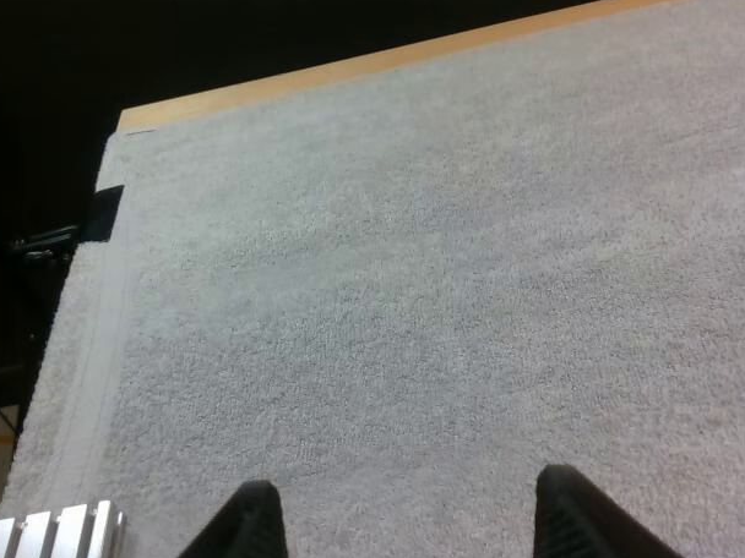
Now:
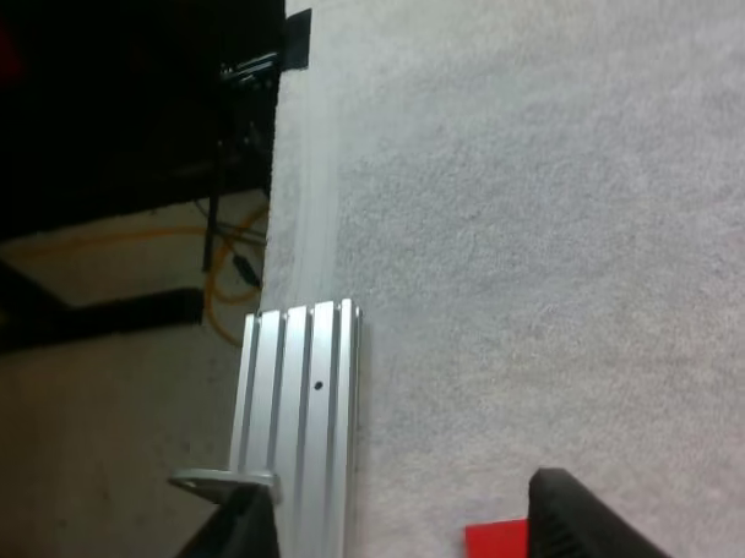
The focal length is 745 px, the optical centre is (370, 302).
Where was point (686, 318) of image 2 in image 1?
[514, 518]
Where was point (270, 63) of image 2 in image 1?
[68, 235]
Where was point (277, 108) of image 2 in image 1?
[67, 280]
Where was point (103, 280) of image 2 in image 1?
out of view
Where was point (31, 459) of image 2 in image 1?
out of view
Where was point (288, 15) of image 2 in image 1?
[98, 189]
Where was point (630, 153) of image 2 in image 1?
[448, 332]
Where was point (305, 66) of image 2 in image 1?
[106, 239]
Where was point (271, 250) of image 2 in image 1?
[25, 440]
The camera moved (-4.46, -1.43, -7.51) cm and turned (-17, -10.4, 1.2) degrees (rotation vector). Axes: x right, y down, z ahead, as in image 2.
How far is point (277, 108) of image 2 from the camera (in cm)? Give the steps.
Same point in image 1: (67, 280)
Lens distortion: small
Corrected for the turn = (67, 280) rotated by (17, 10.4, -1.2) degrees = (202, 62)
Disparity in x = 202 - 277 = -75 px
Pixels from centre = 202 - 370 = -168 px
Depth = (focal length * move right - pixels from centre * move ahead) / disparity = (745 * (-4.46) - (-168) * (-7.51)) / (-75) = (-3322.7 - 1261.68) / (-75) = -4584.38 / (-75) = 61.1 cm
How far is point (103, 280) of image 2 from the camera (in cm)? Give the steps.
Same point in image 1: out of view, so can't triangulate
Depth by eye: about 165.9 cm
